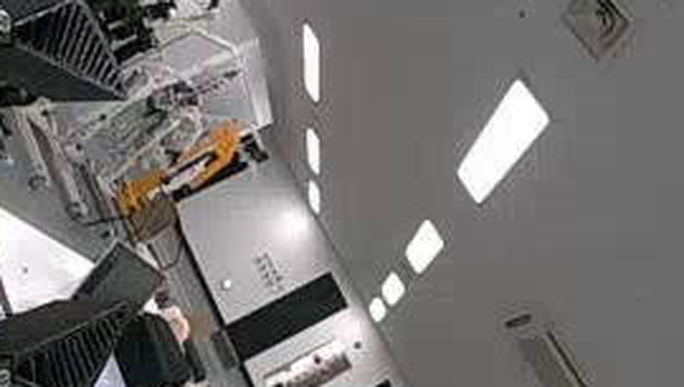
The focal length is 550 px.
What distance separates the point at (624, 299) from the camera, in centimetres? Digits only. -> 295.3
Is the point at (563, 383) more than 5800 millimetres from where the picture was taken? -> No
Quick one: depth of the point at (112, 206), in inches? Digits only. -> 216.4
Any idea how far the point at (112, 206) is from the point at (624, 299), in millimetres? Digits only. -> 4613
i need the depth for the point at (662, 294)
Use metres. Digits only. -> 2.662
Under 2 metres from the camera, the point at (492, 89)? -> No
